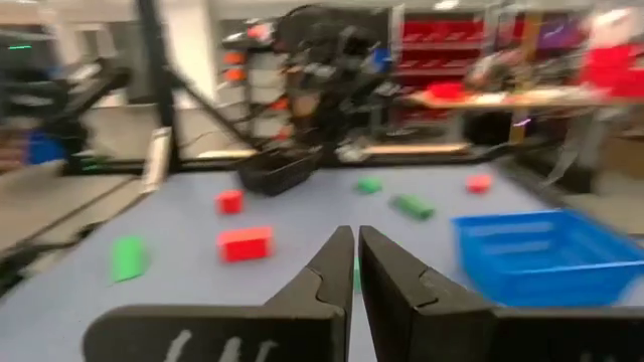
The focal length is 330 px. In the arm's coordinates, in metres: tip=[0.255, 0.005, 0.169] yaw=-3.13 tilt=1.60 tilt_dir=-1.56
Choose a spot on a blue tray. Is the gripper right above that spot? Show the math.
Blue tray: pixel (544, 259)
Spot straight below the gripper: below the image
Error right in the image: about 0.251 m
Error up in the image: about 0.239 m
Image right, in the arm's axes = (cos(yaw), sin(yaw)) = (cos(-3.13), sin(-3.13)) = (-1.000, -0.012)
Image up, in the arm's axes = (-sin(yaw), cos(yaw)) = (0.012, -1.000)
Move = error right * image right + error up * image up = 0.251 * (-1.000, -0.012) + 0.239 * (0.012, -1.000) = (-0.248, -0.242) m
Goal = tip + move = (0.255, 0.005) + (-0.248, -0.242) = (0.007, -0.237) m
Length of the move = sqrt((-0.248)^2 + (-0.242)^2) = 0.347 m
Lined up (within 0.02 m)? 0.347 >= 0.02, so no
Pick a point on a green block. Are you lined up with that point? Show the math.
Green block: pixel (131, 261)
Spot straight below the gripper: below the image
Error right in the image: about -0.247 m
Error up in the image: about 0.237 m
Image right, in the arm's axes = (cos(yaw), sin(yaw)) = (cos(-3.13), sin(-3.13)) = (-1.000, -0.012)
Image up, in the arm's axes = (-sin(yaw), cos(yaw)) = (0.012, -1.000)
Move = error right * image right + error up * image up = -0.247 * (-1.000, -0.012) + 0.237 * (0.012, -1.000) = (0.250, -0.234) m
Goal = tip + move = (0.255, 0.005) + (0.250, -0.234) = (0.505, -0.229) m
Length of the move = sqrt(0.250^2 + (-0.234)^2) = 0.342 m
Lined up (within 0.02 m)? 0.342 >= 0.02, so no
